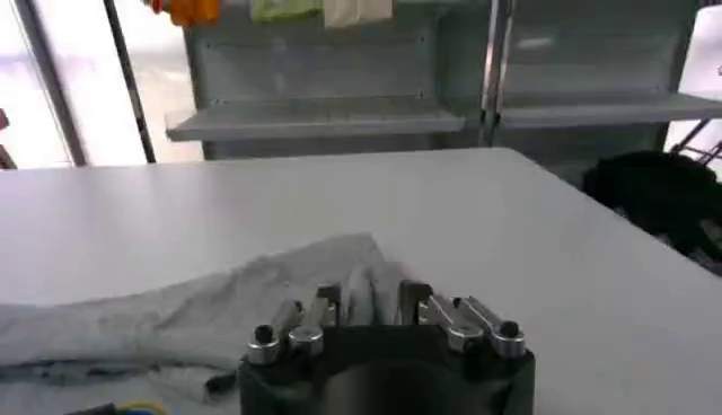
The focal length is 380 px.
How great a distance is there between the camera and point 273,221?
0.412m

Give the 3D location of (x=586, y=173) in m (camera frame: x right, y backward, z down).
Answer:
(0.881, -1.481, -0.166)

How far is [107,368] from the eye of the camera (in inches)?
9.02

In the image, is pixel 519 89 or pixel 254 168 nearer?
pixel 254 168

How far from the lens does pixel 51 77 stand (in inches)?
62.53

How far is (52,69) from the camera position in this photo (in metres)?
1.579

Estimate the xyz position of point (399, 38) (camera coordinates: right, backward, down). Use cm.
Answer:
(12.9, -138.9, -65.5)

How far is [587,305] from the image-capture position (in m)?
0.274

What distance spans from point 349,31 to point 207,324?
133.6 centimetres

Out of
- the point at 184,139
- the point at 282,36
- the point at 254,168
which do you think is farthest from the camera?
the point at 282,36

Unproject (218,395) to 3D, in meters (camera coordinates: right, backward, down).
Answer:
(-0.083, -0.209, 0.102)

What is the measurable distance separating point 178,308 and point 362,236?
0.510 ft

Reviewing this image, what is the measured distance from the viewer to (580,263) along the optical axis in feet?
1.062

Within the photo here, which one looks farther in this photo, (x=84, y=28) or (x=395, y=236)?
(x=84, y=28)

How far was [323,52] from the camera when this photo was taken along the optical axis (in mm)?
1391

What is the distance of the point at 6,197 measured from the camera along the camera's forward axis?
0.489 metres

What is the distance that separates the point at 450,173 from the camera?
0.541 m

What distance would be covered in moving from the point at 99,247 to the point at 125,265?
0.182 feet

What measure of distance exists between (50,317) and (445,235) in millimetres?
332

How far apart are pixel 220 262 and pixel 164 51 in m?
1.576

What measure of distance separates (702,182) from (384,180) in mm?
1180

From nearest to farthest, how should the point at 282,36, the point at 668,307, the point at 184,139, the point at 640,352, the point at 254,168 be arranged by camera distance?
the point at 640,352 < the point at 668,307 < the point at 254,168 < the point at 184,139 < the point at 282,36

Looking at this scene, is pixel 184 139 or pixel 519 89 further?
pixel 519 89
